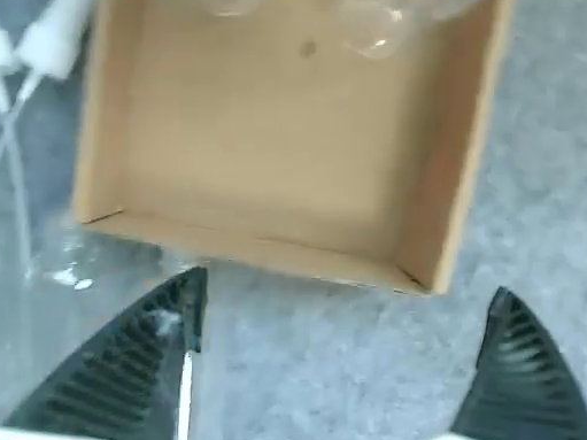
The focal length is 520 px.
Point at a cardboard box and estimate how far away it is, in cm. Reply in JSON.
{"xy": [238, 144], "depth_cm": 24.3}
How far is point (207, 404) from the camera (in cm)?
25.8
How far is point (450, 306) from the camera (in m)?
0.251
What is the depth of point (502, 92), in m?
0.240
